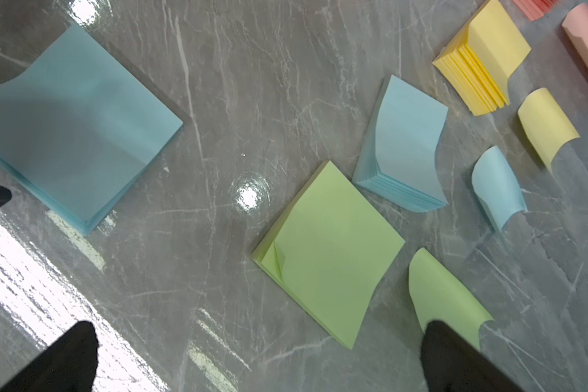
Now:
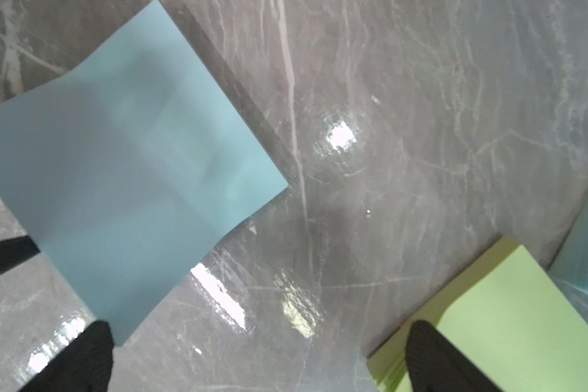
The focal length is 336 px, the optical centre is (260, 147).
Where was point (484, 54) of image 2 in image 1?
[297, 55]
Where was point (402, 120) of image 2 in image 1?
[256, 94]
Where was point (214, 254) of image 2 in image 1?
[138, 188]
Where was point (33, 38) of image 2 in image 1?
[2, 41]
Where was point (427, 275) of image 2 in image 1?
[283, 191]
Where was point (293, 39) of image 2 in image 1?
[185, 46]
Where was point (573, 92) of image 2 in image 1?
[347, 77]
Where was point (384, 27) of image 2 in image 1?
[240, 40]
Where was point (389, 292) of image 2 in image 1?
[261, 205]
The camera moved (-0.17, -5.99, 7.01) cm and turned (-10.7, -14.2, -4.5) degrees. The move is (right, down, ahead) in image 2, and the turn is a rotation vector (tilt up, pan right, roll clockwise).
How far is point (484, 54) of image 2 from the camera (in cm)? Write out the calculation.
Match in image 1: (297, 55)
Lens distortion: small, but non-square pixels can throw off triangulation
Depth ≈ 12.8 cm
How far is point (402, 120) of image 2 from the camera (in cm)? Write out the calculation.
Match in image 1: (256, 94)
Lens distortion: small
Without the rotation = (256, 94) rotated by (10.7, 14.2, 4.5) degrees = (350, 27)
Shift in y = 27 − 120 = -93 px
Pixels from centre = 27 − 147 = -120 px
Depth = (focal length × move down − pixels from centre × move ahead) / shift = (336 × (-5.99) − (-120) × 7.01) / (-93) = (-2012.64 − (-841.2)) / (-93) = -1171.44 / (-93) = 12.6 cm
